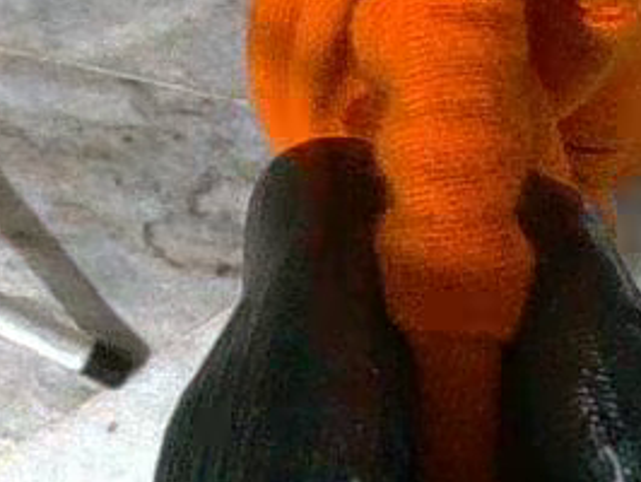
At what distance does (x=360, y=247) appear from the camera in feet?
0.228

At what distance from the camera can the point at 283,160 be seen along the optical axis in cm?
8.2

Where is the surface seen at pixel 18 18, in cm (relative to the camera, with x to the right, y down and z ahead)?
(-22.2, -16.3, 70.1)

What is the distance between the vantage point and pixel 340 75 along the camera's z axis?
3.42 inches

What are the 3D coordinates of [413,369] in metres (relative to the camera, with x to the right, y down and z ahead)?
(0.006, 0.008, 0.065)

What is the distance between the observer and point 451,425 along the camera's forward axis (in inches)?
2.60

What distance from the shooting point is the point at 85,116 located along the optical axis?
2.271 feet

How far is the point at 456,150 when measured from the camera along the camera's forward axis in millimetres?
70

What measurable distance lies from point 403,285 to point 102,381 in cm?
63.7

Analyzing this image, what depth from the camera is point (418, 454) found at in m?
0.066

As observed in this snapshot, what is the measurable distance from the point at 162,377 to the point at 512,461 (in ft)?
2.086

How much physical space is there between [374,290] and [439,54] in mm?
19

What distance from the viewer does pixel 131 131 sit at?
0.687 m

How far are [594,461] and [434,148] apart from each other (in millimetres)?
25

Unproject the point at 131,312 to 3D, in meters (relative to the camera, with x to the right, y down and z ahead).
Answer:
(-0.132, 0.048, 0.687)

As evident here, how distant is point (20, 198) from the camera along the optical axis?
0.700m
